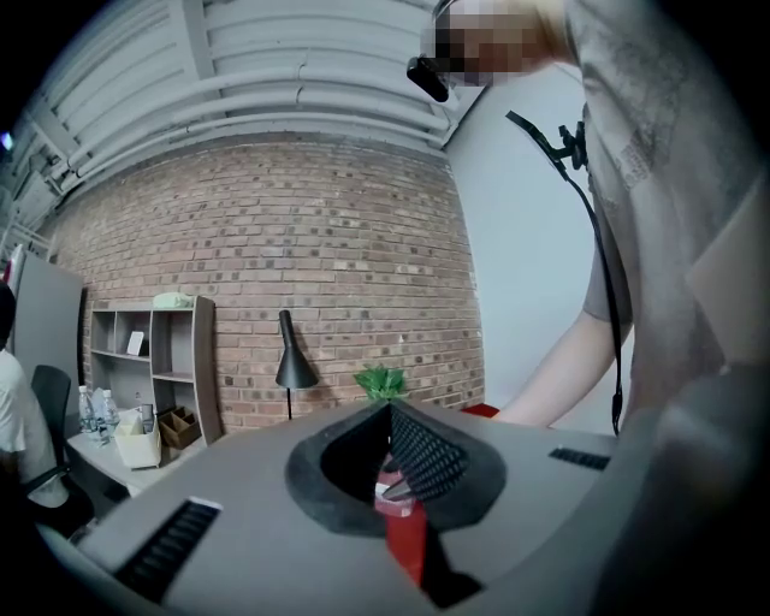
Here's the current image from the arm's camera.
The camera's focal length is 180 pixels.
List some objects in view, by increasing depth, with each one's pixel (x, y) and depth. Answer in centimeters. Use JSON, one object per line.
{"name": "black lamp", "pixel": [294, 371], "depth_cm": 53.7}
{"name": "green potted plant", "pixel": [380, 381], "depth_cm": 69.3}

